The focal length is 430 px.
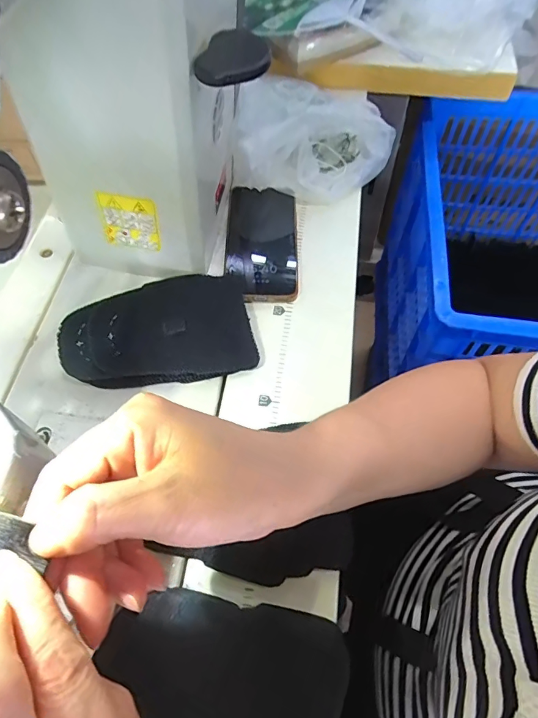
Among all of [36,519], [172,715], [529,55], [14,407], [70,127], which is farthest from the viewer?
[529,55]

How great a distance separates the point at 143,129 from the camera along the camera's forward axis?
11.65 inches

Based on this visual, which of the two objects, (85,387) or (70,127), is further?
(85,387)

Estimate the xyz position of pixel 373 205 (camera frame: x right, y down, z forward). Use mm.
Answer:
(257, -376, 1056)

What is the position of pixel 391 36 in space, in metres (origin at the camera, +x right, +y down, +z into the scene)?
(0.156, -0.411, 0.549)

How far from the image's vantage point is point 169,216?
36.4 centimetres

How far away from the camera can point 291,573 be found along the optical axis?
0.311 meters

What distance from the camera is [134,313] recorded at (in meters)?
0.389

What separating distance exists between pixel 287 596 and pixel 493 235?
0.864m

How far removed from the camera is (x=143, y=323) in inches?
15.22

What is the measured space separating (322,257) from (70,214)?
9.69 inches

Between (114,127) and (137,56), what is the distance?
5.5 cm

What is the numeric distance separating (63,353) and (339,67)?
536 mm

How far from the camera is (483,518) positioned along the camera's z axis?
0.378m

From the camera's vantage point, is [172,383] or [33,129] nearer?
[33,129]

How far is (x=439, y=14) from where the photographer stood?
536 mm

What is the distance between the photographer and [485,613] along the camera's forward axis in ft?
0.701

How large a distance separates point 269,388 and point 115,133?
0.763 feet

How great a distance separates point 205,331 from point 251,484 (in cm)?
24.0

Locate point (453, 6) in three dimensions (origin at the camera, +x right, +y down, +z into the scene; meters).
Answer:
(0.230, -0.440, 0.538)

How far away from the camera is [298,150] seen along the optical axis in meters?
0.488

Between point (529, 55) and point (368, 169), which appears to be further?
point (529, 55)

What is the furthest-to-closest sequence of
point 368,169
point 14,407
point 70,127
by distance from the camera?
point 368,169, point 14,407, point 70,127
